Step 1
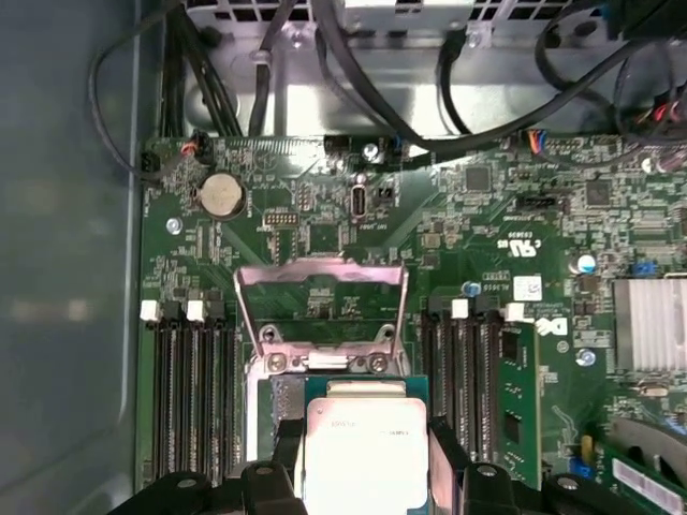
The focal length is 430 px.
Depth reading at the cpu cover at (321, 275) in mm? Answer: 202
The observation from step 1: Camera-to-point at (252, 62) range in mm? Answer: 227
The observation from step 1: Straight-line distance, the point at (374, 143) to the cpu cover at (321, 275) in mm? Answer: 69
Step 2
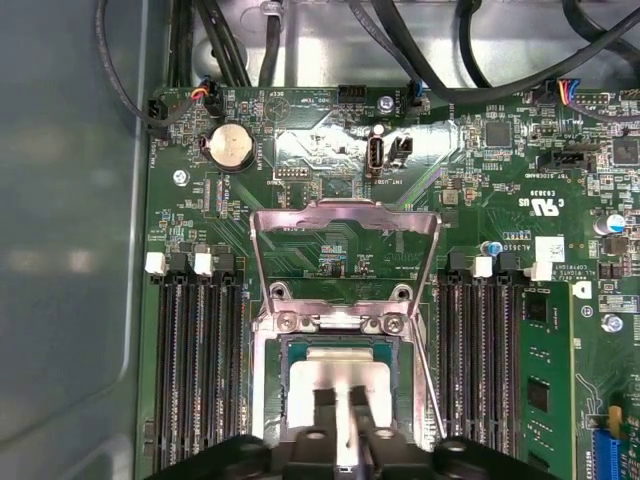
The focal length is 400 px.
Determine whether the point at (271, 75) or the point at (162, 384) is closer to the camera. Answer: point at (162, 384)
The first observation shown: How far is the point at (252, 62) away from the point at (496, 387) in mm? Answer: 205
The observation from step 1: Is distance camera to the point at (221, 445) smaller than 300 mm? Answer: yep
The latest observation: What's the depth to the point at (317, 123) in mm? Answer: 185
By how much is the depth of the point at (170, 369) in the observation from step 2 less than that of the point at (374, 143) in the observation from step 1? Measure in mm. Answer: 31
